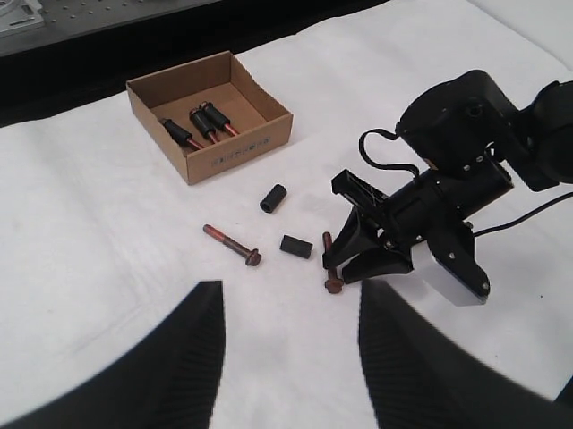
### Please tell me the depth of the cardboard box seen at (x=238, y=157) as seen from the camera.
552 millimetres

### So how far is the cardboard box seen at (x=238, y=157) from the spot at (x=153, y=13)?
265 millimetres

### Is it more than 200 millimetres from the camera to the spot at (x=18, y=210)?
yes

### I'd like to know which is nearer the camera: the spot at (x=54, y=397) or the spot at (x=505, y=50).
the spot at (x=54, y=397)

